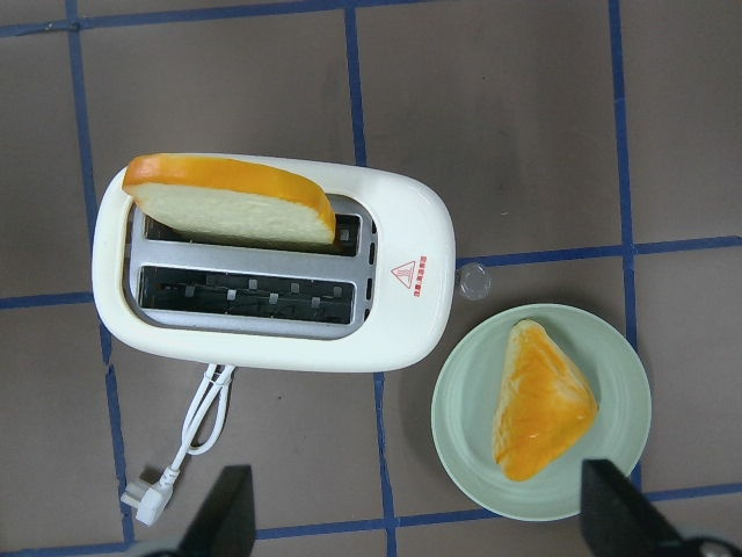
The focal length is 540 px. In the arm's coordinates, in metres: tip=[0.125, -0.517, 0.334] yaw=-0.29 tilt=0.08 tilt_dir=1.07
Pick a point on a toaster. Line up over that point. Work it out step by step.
Toaster: pixel (362, 304)
Going straight down, the gripper lands at: (389, 370)
Gap right in the picture ≈ -0.015 m
Gap up in the picture ≈ 0.041 m
Picture right, in the arm's axes = (cos(yaw), sin(yaw)) = (cos(-0.29), sin(-0.29)) = (0.958, -0.286)
Picture up, in the arm's axes = (-sin(yaw), cos(yaw)) = (0.286, 0.958)
Move = gap right × picture right + gap up × picture up = -0.015 × (0.958, -0.286) + 0.041 × (0.286, 0.958) = (-0.003, 0.044) m
Target = tip + move = (0.125, -0.517) + (-0.003, 0.044) = (0.122, -0.473) m
Distance to move = √((-0.003)² + 0.044²) = 0.044 m
Lined up already (within 0.02 m)? 0.044 ≥ 0.02, so no
